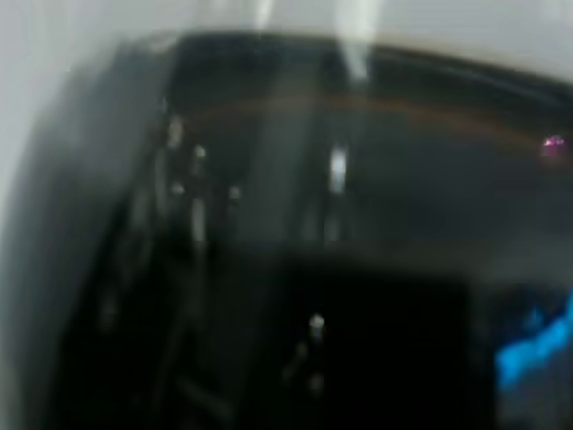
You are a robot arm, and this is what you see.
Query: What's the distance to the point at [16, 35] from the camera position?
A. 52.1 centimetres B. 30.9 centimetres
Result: A.
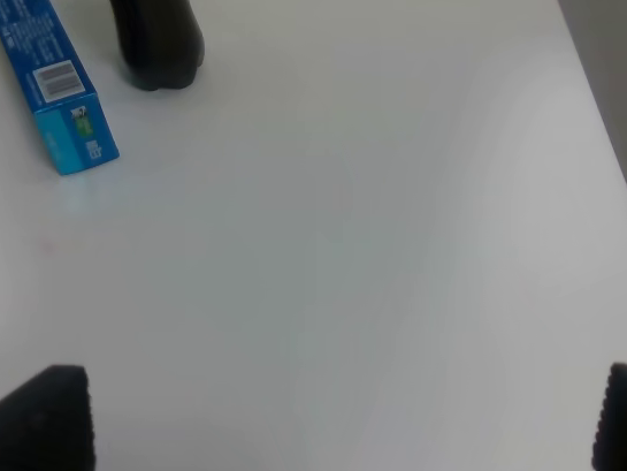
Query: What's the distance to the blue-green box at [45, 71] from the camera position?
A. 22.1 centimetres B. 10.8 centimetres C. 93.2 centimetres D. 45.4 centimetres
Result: D.
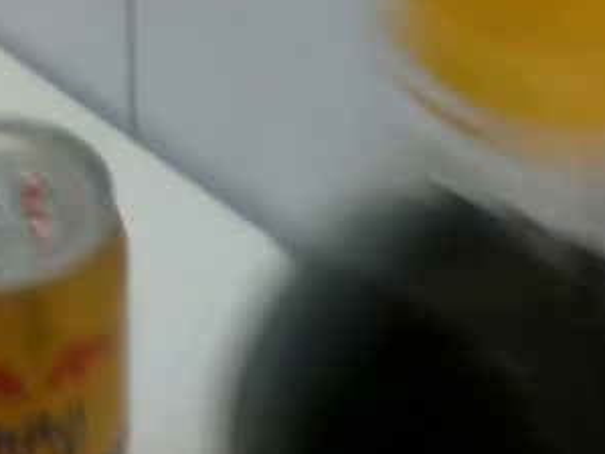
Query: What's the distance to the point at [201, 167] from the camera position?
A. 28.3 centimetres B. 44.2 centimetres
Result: B.
